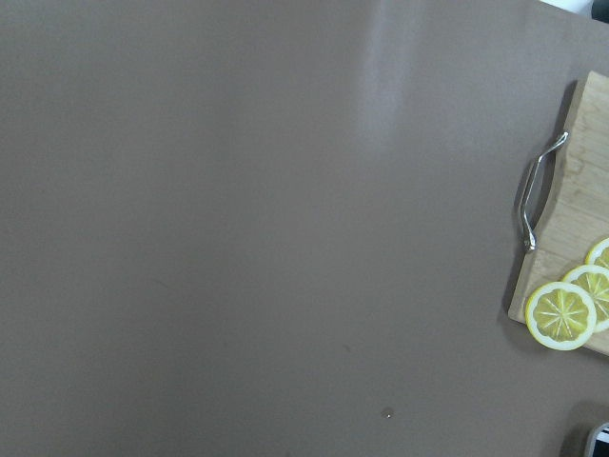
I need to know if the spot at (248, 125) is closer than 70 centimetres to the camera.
yes
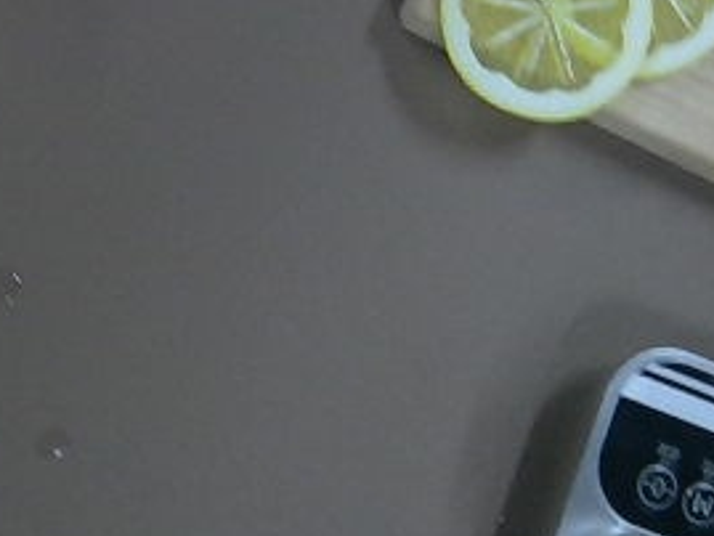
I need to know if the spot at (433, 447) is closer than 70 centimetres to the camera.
yes
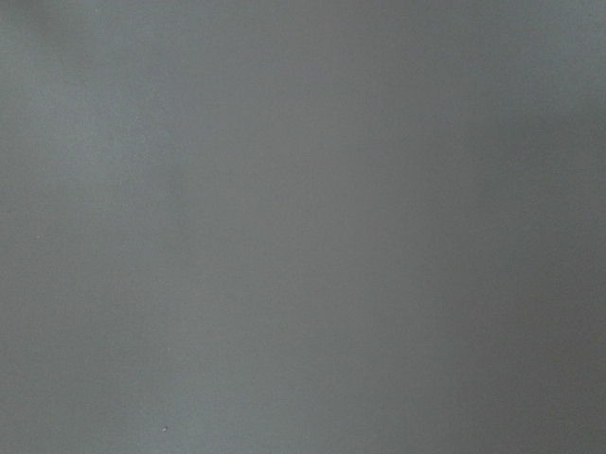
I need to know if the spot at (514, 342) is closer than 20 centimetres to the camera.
no
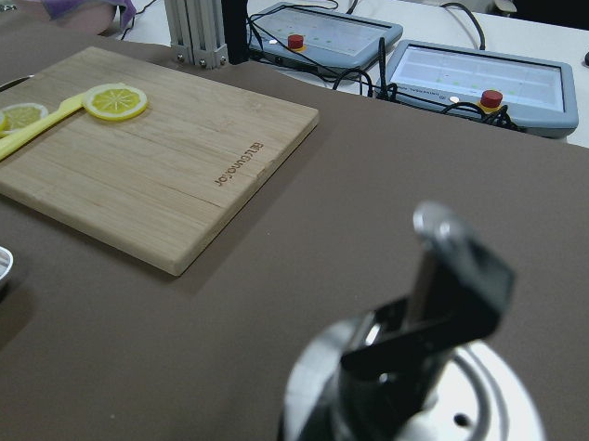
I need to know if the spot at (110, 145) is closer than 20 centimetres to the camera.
no
